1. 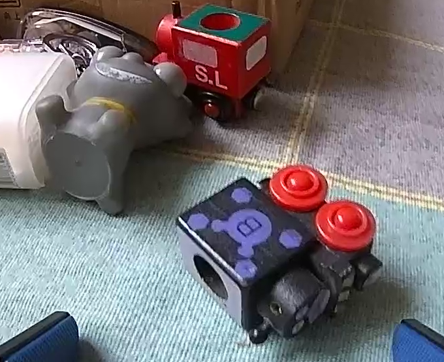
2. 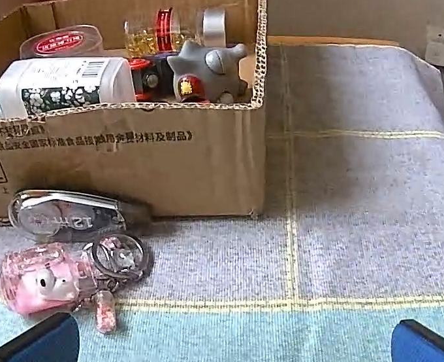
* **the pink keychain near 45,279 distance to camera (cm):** 23.2
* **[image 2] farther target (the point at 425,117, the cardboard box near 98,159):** point at 425,117
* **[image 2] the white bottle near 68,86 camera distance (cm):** 28.4
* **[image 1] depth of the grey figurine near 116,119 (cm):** 16.7
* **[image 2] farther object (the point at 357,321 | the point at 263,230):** point at 263,230
